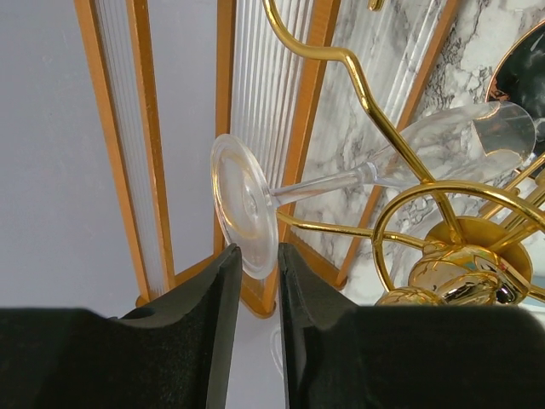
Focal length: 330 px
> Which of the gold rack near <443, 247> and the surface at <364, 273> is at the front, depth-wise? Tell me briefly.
The gold rack near <443, 247> sits closer.
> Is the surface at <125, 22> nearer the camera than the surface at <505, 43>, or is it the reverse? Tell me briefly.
the surface at <125, 22>
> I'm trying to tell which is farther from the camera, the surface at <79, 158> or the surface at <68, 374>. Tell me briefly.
The farther one is the surface at <79, 158>.
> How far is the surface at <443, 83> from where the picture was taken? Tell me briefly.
It's roughly 0.36m from the lens.
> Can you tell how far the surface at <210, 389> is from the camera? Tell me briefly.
I'd estimate 0.08m.
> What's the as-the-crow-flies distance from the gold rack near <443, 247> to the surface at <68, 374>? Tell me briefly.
Looks like 0.11m.
